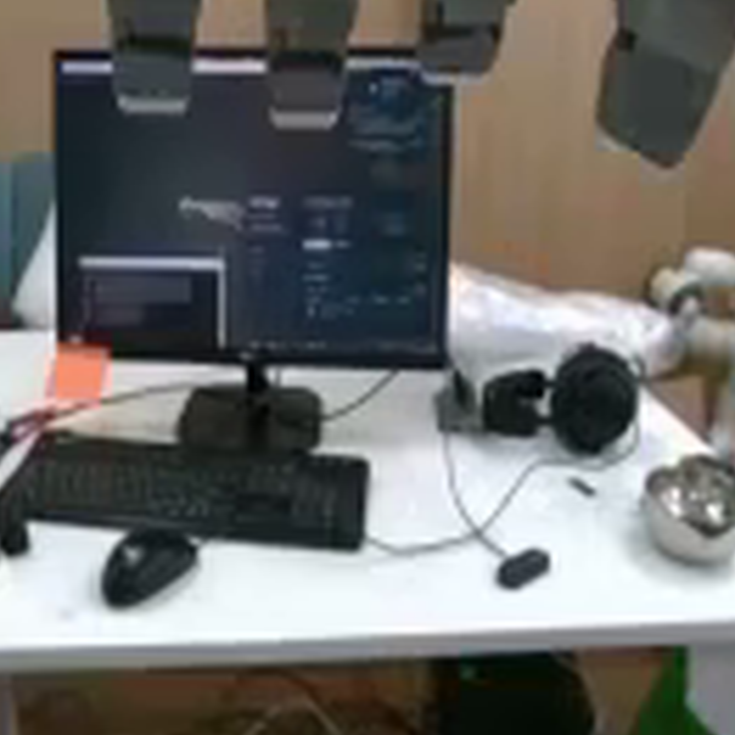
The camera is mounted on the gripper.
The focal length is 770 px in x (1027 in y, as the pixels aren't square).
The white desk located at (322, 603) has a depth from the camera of 79 cm.
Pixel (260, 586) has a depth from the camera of 80 cm.
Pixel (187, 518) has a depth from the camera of 88 cm.
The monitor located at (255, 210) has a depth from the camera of 104 cm.
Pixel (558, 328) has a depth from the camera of 119 cm.
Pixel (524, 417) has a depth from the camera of 110 cm.
